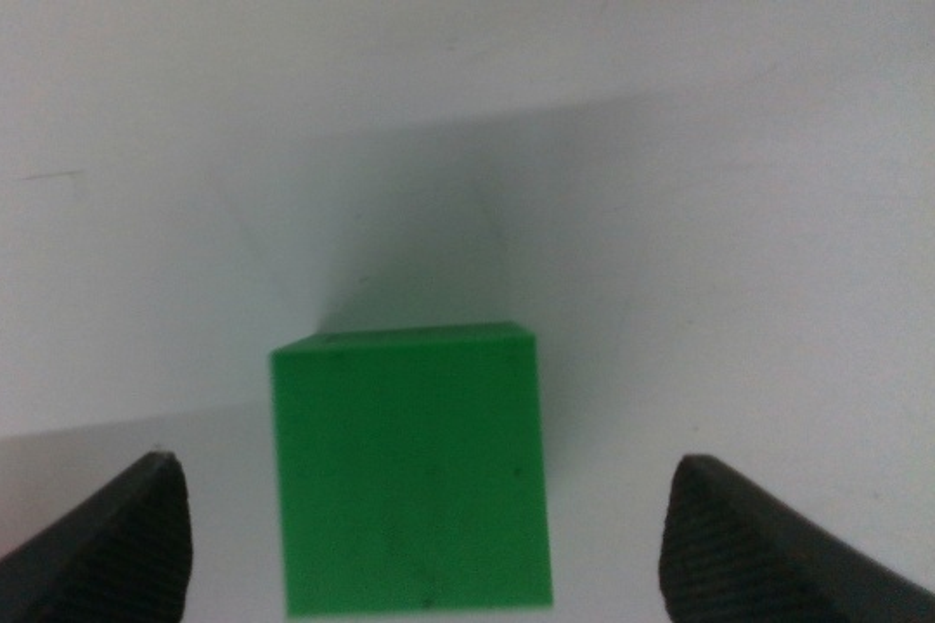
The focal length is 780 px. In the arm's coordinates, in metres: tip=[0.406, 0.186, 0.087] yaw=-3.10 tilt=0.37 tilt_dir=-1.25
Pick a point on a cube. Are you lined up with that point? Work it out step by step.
Cube: at (409, 466)
Where the gripper would land: (431, 483)
Offset right in the image ~ -0.005 m
Offset up in the image ~ 0.003 m
Image right, in the arm's axes = (cos(yaw), sin(yaw)) = (cos(-3.10), sin(-3.10)) = (-0.999, -0.042)
Image up, in the arm's axes = (-sin(yaw), cos(yaw)) = (0.042, -0.999)
Move = offset right * image right + offset up * image up = -0.005 * (-0.999, -0.042) + 0.003 * (0.042, -0.999) = (0.005, -0.003) m
Target = tip + move = (0.406, 0.186) + (0.005, -0.003) = (0.411, 0.183) m
Distance to move = sqrt(0.005**2 + (-0.003)**2) = 0.006 m
Lined up (within 0.02 m)? 0.006 < 0.02, so yes
